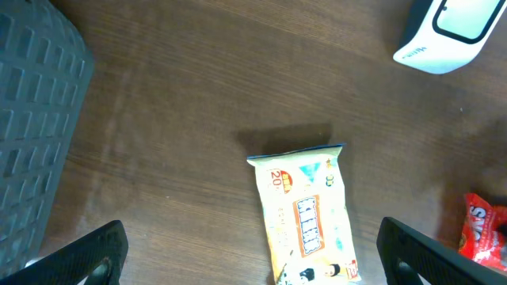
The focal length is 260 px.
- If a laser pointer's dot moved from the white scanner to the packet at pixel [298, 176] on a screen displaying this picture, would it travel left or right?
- left
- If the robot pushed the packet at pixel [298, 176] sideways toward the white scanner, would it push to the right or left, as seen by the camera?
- right
